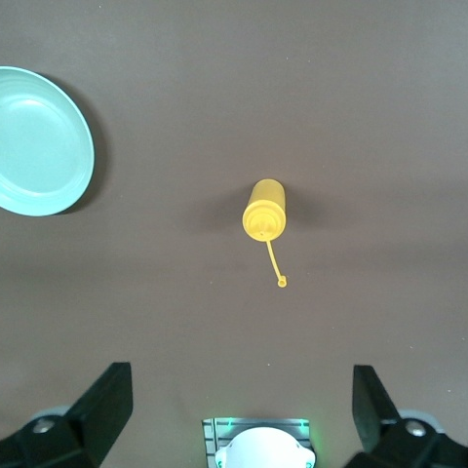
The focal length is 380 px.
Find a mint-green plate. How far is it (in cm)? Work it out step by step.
Position in the image: (24, 140)
Endpoints: (25, 70), (25, 214)
Span in pixels = 214 - 70 = 144 px
Physical span ≈ 19.6 cm
Depth = focal length · physical span / span in pixels = 380 · 19.6 / 144 = 51.7 cm
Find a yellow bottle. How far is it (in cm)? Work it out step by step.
Position in the image: (264, 214)
Endpoints: (247, 233), (281, 233)
Span in pixels = 281 - 247 = 34 px
Physical span ≈ 3.7 cm
Depth = focal length · physical span / span in pixels = 380 · 3.7 / 34 = 41.4 cm
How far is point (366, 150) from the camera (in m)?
0.520
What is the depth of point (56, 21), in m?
0.479
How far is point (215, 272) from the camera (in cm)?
59.2
